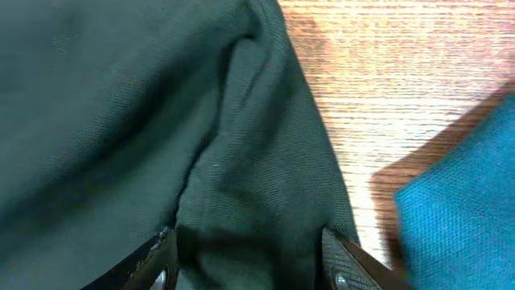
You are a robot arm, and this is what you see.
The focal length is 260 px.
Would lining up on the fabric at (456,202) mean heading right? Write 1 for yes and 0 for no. 1
